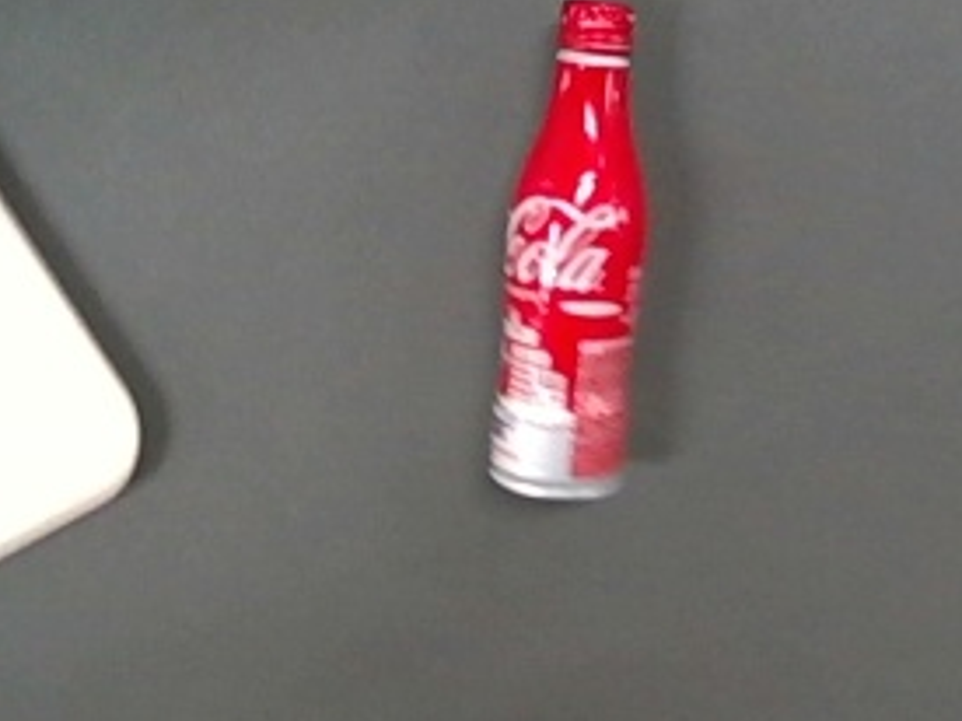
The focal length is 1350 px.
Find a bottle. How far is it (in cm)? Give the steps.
Position in the image: (564, 250)
Edges: (504, 243), (643, 255)
Span in pixels = √((643 − 504)² + (255 − 243)²) = 140 px
Physical span ≈ 5.1 cm
Depth = focal length × physical span / span in pixels = 1350 × 5.1 / 140 = 49.2 cm
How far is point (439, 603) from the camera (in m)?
0.554
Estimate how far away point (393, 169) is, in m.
0.510
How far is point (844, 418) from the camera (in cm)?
53.7
